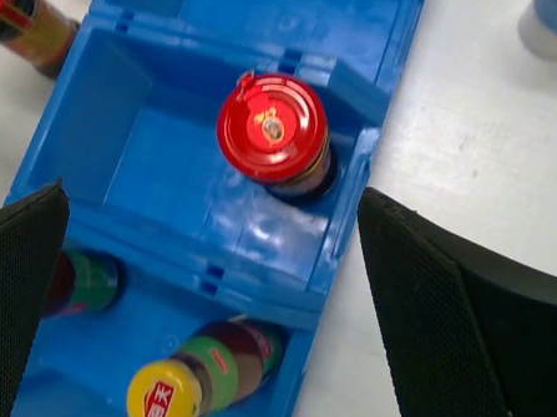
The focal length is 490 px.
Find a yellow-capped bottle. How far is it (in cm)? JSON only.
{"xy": [222, 365], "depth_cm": 25.9}
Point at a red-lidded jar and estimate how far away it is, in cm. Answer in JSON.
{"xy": [274, 141], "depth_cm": 28.9}
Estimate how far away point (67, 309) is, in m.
0.365
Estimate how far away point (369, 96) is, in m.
0.344
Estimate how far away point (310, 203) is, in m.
0.409
